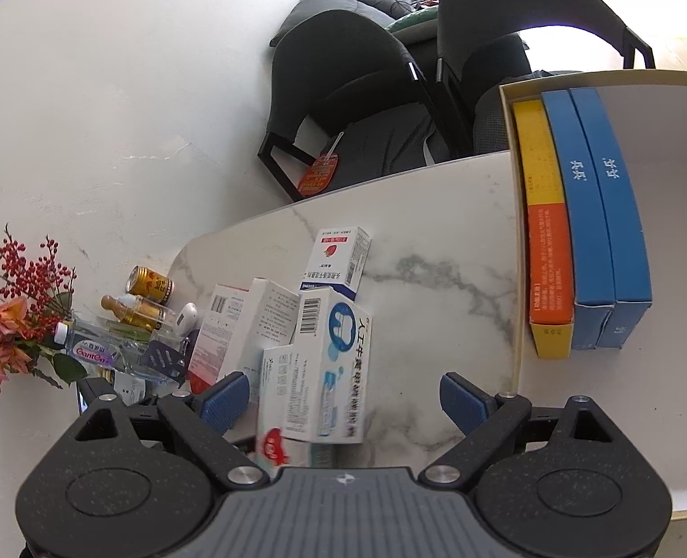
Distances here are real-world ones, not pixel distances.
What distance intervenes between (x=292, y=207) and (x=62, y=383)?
0.55 metres

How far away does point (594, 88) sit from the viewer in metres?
0.17

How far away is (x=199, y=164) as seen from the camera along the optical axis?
777 millimetres

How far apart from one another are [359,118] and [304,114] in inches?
7.39

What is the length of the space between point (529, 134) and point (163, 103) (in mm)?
831

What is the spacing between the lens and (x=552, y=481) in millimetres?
46

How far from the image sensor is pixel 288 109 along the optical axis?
951 millimetres

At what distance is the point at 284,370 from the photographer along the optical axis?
28.5 cm

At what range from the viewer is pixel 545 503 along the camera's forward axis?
0.133ft

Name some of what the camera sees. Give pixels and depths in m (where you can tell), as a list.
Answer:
- tan tray (641, 406)
- yellow-and-orange box (546, 257): 0.167 m
- marble desk (432, 239): 0.339 m
- gold can (149, 282): 0.597 m

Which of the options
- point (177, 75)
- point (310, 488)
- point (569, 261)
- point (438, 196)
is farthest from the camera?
point (177, 75)

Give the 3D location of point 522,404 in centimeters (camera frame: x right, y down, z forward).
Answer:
(5.2, 3.5, 8.2)

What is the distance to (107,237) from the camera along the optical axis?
57.6cm

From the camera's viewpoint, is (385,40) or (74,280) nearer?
(74,280)

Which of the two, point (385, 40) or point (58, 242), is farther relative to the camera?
point (385, 40)

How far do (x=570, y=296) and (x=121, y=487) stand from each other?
19.7 centimetres

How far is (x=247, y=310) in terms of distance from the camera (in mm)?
360

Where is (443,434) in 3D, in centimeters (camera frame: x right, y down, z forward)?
(8.4, 12.9, 25.1)
